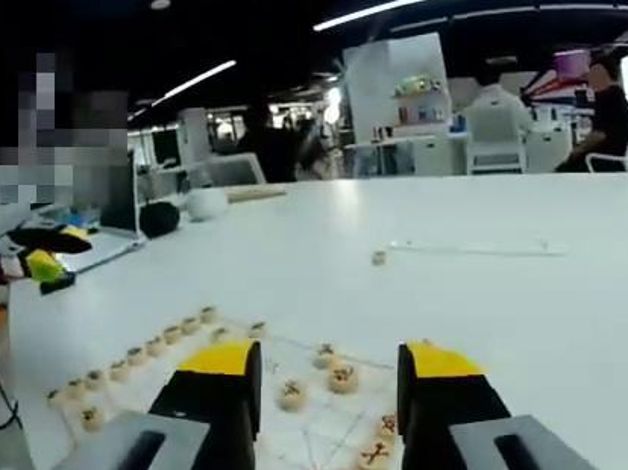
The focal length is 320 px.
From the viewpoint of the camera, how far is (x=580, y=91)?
2.00 metres

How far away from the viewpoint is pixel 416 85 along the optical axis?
3575 millimetres

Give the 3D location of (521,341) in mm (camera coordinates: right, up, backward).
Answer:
(194, -109, -248)

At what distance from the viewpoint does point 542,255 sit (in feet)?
1.25

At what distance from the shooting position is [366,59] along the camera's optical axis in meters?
4.66

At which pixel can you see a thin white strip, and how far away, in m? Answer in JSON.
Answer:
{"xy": [474, 247], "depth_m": 0.462}

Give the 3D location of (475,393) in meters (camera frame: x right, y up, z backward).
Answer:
(0.045, -0.047, -0.075)

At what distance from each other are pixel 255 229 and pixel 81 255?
1.717 feet

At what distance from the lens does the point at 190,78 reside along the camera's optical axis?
493.9cm

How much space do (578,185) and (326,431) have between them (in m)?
0.83

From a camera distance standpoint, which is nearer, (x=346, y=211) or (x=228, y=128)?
(x=346, y=211)

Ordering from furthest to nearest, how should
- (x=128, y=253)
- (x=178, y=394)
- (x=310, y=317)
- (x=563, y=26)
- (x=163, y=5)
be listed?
(x=563, y=26) > (x=163, y=5) > (x=128, y=253) > (x=310, y=317) > (x=178, y=394)

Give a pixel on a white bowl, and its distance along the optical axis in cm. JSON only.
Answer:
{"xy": [205, 203], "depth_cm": 96.7}

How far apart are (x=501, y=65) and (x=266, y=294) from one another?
5.75 metres

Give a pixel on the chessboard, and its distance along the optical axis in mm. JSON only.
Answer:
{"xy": [299, 441], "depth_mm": 207}

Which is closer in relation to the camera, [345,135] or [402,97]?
[402,97]

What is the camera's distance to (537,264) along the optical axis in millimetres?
364

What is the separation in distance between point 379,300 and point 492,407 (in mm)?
321

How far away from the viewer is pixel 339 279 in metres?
0.46

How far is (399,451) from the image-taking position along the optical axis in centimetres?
18.1
